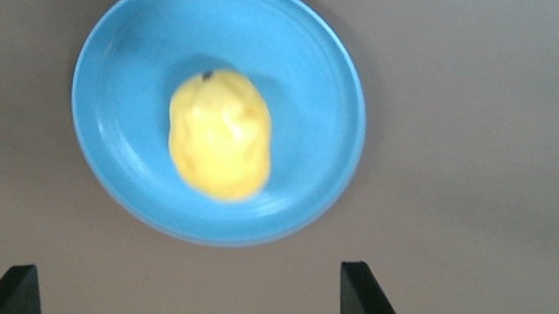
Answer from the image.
**Question:** If a hand at the photo's centre retreats from the blue plate at 184,25, does it go right or left?
Options: right | left
**Answer:** right

**Question:** In a smallest-to-largest lineup, would putting the blue plate at 184,25 after the yellow potato be a mistake?
Options: no | yes
**Answer:** no

**Question:** Would recording the width of the blue plate at 184,25 in place of the width of the yellow potato underestimate or overestimate the true width of the yellow potato?
Options: overestimate | underestimate
**Answer:** overestimate

